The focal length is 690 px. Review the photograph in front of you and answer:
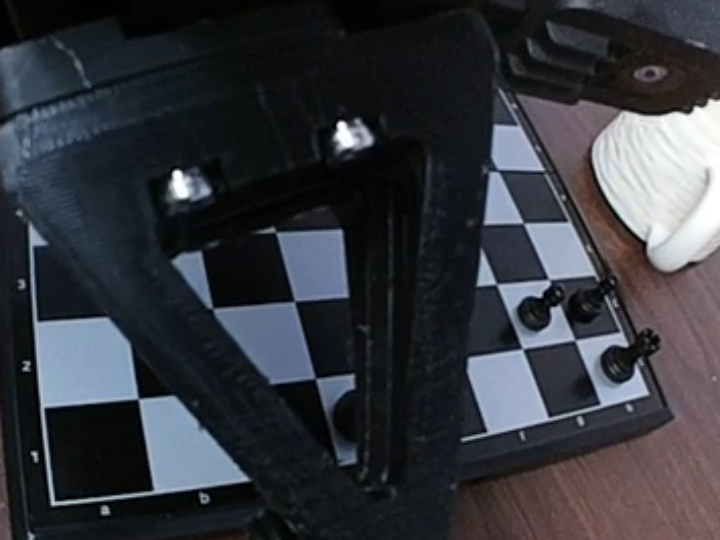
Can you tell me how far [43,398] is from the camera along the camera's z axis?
202 mm

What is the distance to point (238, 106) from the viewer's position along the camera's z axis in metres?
0.079

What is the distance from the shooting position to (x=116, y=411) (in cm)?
21.0

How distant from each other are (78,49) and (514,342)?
0.794ft

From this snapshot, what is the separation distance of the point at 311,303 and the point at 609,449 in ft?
0.507

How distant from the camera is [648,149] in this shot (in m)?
0.356

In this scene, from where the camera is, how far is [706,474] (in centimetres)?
31.0

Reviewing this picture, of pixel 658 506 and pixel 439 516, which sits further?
pixel 658 506

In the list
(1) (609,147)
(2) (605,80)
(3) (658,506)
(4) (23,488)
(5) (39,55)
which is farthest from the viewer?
(1) (609,147)

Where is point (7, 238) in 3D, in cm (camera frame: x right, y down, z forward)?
(-12.8, -1.1, 22.8)

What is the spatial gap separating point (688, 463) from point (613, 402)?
0.219ft

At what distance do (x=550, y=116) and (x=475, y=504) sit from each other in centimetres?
25.8

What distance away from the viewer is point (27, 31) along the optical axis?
7.4cm

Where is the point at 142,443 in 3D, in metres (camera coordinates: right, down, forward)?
(-0.068, 0.056, 0.208)

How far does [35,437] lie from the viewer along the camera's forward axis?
0.195 m

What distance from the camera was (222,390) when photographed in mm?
82

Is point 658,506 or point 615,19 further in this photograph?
point 658,506

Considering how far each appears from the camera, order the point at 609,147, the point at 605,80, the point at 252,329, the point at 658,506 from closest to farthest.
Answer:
the point at 605,80
the point at 252,329
the point at 658,506
the point at 609,147

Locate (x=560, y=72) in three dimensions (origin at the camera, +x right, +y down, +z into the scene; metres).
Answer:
(0.039, -0.037, 0.124)

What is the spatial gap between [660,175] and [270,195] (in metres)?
0.321

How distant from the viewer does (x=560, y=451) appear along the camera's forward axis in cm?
26.6

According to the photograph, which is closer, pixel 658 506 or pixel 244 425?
pixel 244 425

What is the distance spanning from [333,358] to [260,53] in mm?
180
